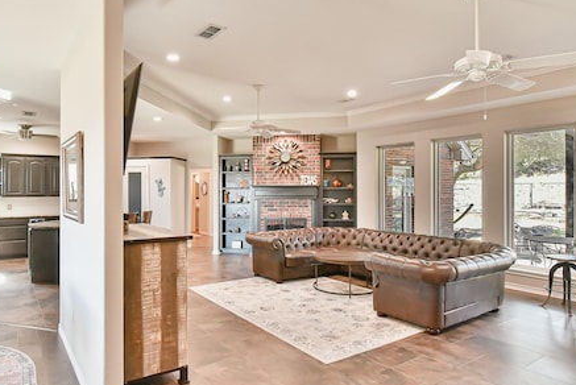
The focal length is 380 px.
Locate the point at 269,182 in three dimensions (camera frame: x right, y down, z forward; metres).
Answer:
(-0.45, -0.22, 8.66)

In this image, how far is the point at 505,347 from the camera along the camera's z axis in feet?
12.3

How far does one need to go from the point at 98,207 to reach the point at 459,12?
3.40 metres

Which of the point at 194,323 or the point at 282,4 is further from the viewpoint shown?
the point at 194,323

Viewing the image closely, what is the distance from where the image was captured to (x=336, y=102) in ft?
23.4

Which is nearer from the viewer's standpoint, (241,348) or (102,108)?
(102,108)

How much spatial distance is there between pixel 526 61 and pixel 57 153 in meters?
8.93

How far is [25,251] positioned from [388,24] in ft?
26.6

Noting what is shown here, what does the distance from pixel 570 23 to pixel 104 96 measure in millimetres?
4236

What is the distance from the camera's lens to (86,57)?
8.51 feet

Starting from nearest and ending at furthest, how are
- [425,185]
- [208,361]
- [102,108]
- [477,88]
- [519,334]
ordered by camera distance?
1. [102,108]
2. [208,361]
3. [519,334]
4. [477,88]
5. [425,185]

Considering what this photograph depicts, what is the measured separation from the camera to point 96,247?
232 centimetres

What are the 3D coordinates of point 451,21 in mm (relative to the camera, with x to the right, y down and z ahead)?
(1507, -1595, 3725)

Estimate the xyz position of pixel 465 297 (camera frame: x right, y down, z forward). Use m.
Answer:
(1.89, 1.12, 4.31)

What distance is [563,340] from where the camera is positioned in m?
3.95

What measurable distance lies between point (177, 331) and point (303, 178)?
608 cm

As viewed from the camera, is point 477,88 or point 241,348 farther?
point 477,88

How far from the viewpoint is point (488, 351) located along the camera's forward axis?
144 inches

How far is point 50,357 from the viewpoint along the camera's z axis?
10.4 ft

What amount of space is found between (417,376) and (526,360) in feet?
3.52

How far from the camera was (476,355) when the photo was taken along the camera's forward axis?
3559mm

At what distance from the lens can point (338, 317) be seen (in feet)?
14.6

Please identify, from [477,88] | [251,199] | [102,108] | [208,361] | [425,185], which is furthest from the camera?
[251,199]
